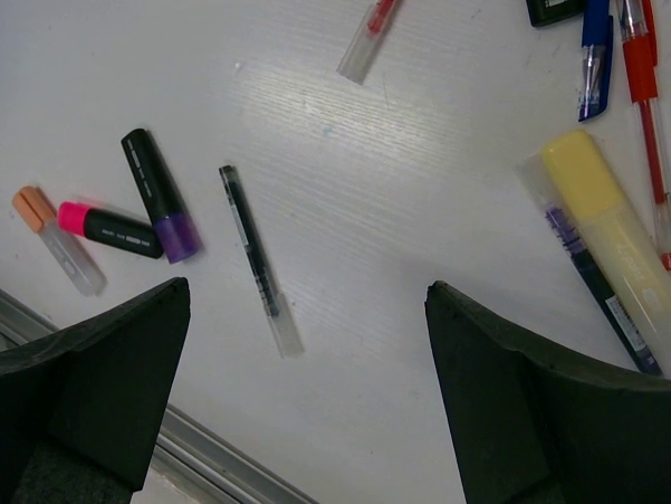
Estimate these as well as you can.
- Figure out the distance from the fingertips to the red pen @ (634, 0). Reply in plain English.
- Straight-line range from the fingertips to the red pen @ (634, 0): 0.206 meters.
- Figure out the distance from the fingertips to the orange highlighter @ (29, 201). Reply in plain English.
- Straight-line range from the fingertips to the orange highlighter @ (29, 201): 0.354 meters.
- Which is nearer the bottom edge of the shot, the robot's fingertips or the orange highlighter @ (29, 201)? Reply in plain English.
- The robot's fingertips are nearer the bottom of the shot than the orange highlighter @ (29, 201).
